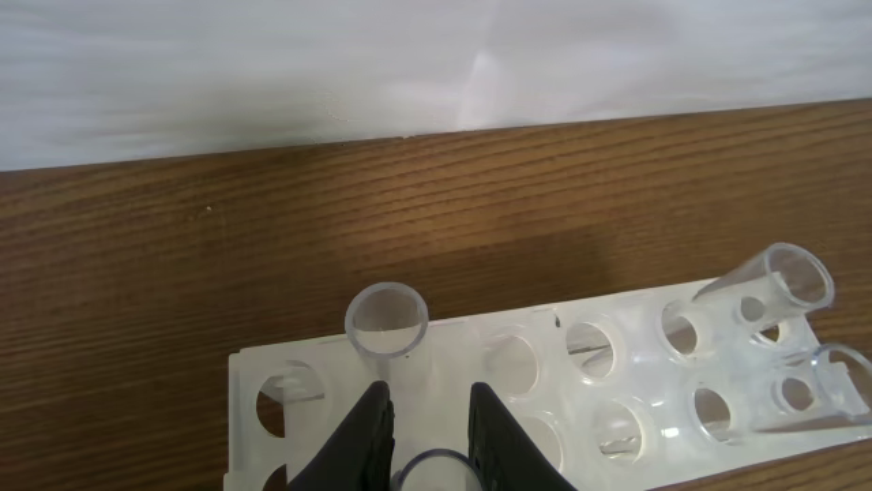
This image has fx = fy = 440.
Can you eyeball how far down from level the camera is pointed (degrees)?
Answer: 63
